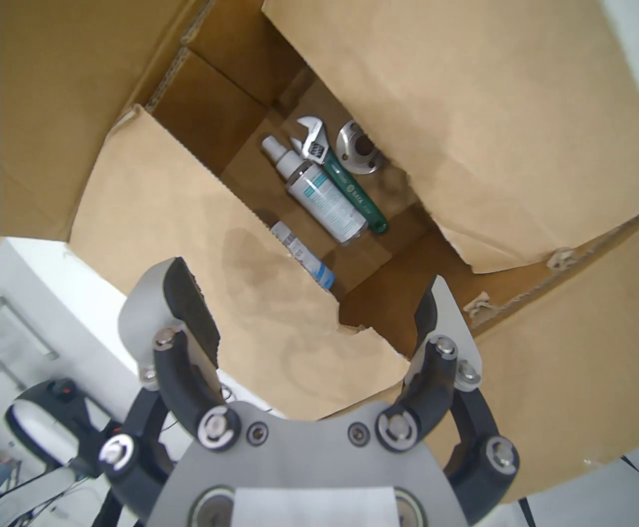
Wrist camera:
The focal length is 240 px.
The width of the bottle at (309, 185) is 4 cm.
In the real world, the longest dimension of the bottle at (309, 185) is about 15 cm.
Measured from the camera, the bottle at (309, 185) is 25 cm away.
